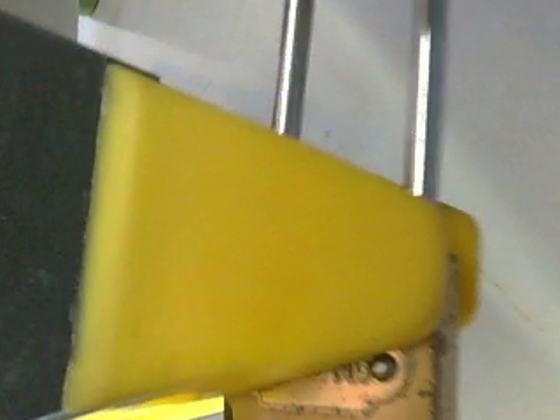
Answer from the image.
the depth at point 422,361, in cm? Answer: Roughly 7.3 centimetres.
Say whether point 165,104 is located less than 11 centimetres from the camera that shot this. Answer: yes
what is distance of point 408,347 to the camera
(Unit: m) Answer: Depth: 0.073 metres.
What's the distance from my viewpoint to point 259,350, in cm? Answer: Depth: 6.7 centimetres.
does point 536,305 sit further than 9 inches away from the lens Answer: no
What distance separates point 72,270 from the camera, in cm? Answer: 6.7 centimetres or so.
